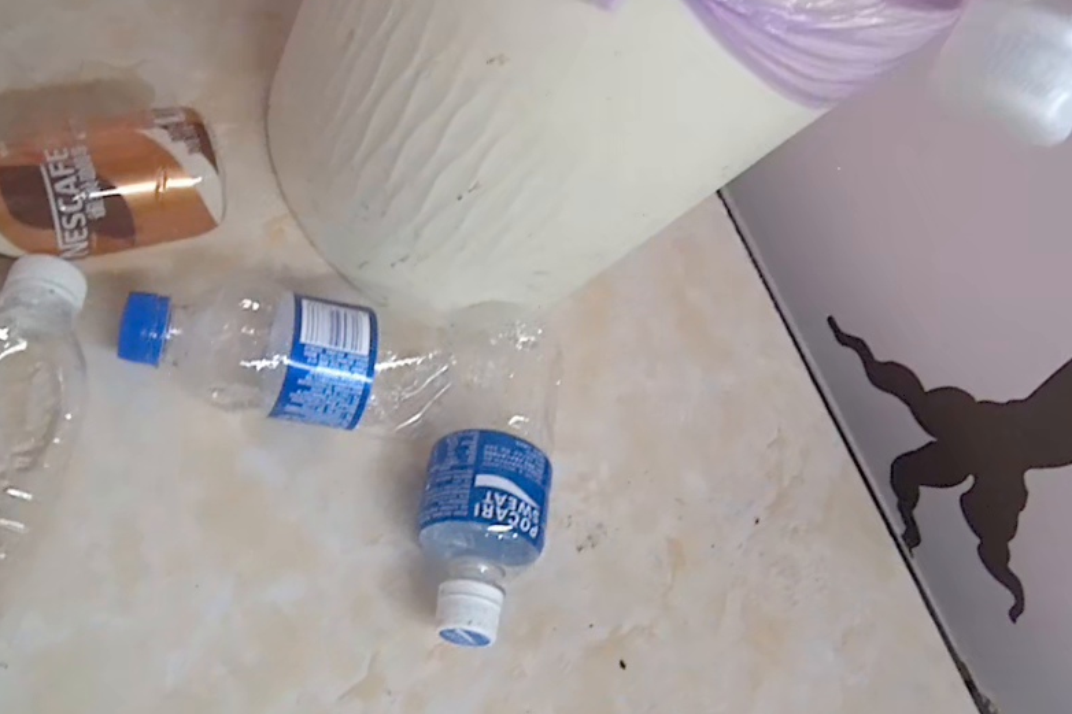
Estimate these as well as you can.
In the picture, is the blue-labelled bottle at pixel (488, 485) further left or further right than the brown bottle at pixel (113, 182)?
right
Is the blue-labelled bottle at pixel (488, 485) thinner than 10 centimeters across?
Yes
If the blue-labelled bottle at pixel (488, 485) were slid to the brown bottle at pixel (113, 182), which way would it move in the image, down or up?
up
